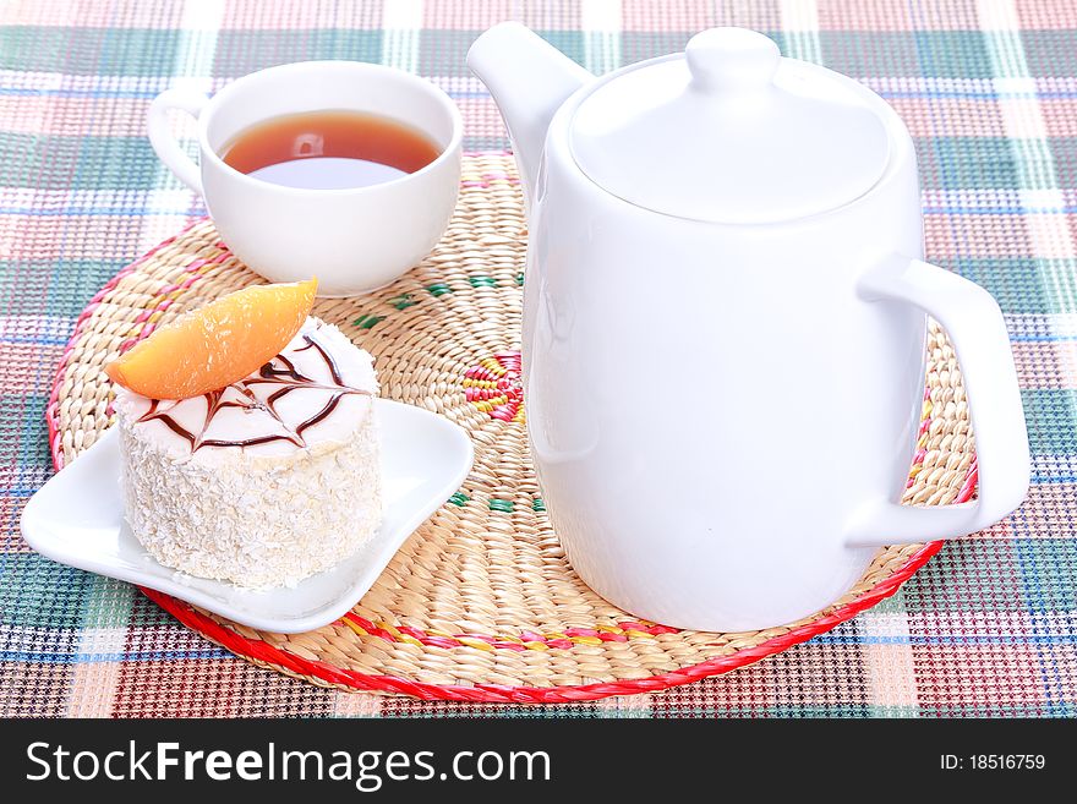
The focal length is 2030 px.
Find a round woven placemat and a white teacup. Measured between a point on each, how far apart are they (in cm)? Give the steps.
Round woven placemat: at (495, 521), depth ≈ 67.0 cm
White teacup: at (318, 215), depth ≈ 70.3 cm
Gap in the image plane ≈ 12.1 cm
Depth gap = 70.3 - 67.0 = 3.3 cm
Straight-line distance = sqrt(gap in the image plane^2 + depth gap^2) = sqrt(12.1^2 + 3.3^2) = 12.5 cm
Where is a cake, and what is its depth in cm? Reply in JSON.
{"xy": [258, 466], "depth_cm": 60.8}
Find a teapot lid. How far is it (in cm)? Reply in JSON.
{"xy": [732, 134], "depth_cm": 56.1}
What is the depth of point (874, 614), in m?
0.646
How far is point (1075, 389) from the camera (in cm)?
73.4
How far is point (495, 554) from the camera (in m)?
0.657
